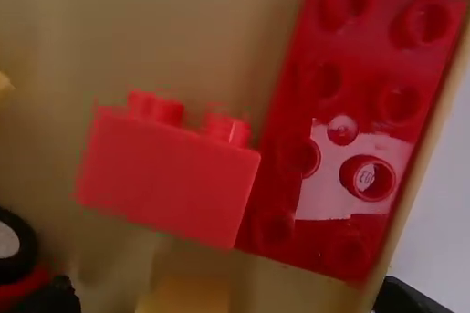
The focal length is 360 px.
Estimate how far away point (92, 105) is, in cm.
9.7
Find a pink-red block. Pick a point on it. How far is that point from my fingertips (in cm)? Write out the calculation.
Where the fingertips would meet: pixel (224, 297), depth: about 9.5 cm
Pink-red block: pixel (171, 178), depth: about 6.5 cm
Forward = object depth - fingertip depth = 6.5 - 9.5 = -3.0 cm
Right of the fingertips: about -1.0 cm
Down from the fingertips: about -3.2 cm
Straight-line distance = sqrt(forward^2 + right^2 + down^2) = sqrt((-3.0)^2 + (-1.0)^2 + (-3.2)^2) = 4.5 cm
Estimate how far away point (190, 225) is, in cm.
6.5
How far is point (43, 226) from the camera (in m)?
0.103
